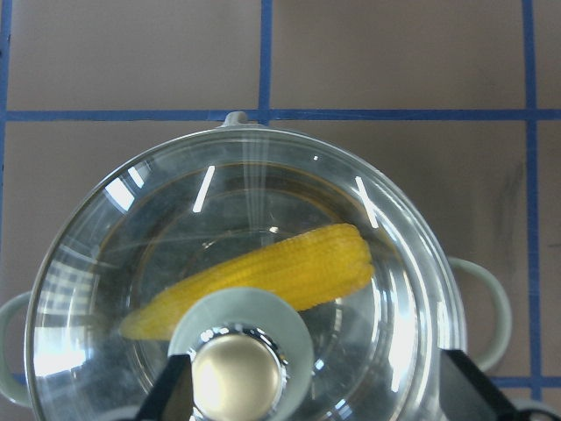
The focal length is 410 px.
Q: camera to pixel (422, 289) longer than camera to pixel (88, 23)?
A: Nope
Q: camera to pixel (266, 267) longer than camera to pixel (316, 43)?
A: Nope
